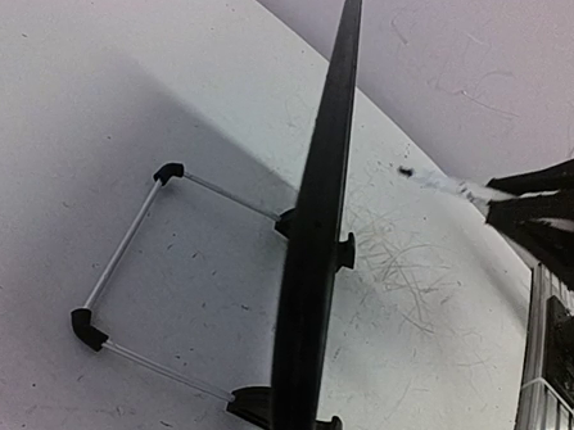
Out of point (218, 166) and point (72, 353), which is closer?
point (72, 353)

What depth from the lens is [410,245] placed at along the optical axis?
0.458 metres

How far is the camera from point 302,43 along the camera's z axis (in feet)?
2.221

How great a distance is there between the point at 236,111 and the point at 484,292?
1.178ft

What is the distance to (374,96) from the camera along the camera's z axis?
0.705m

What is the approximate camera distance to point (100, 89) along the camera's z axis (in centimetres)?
34.9

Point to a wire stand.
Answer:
(90, 330)

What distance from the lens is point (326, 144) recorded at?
6.9 cm

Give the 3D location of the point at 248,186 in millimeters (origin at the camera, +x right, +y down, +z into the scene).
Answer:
(-33, -24, 373)

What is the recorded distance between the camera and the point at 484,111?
0.624 metres

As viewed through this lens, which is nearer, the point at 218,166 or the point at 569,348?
the point at 218,166

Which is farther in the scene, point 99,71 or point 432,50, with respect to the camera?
point 432,50

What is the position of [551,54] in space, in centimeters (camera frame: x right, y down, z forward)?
(39.3, -24.4, 54.3)

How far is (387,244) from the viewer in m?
0.435

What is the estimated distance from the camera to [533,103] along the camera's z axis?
58.2 cm

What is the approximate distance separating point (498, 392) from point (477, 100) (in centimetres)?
44.0

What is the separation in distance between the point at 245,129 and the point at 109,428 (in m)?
0.307

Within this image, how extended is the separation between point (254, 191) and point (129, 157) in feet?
0.363
